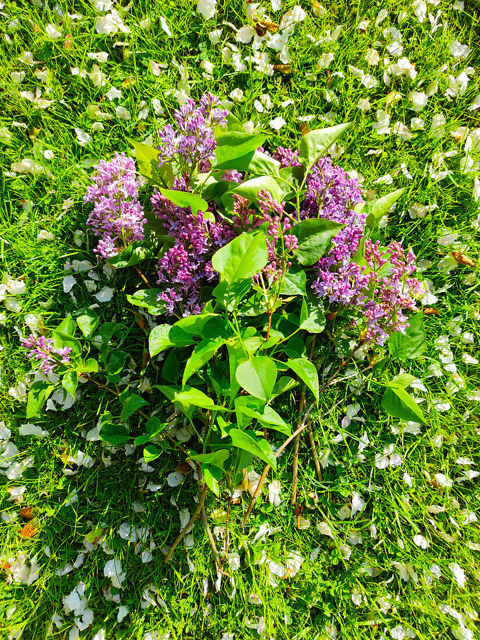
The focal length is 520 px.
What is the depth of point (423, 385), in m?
0.662
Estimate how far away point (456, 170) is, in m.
0.687
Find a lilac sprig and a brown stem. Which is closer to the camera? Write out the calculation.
Lilac sprig: pixel (116, 206), depth ≈ 53.3 cm
Brown stem: pixel (298, 437), depth ≈ 61.7 cm
Depths: 53.3 < 61.7
Closer: lilac sprig
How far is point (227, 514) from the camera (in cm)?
60.5
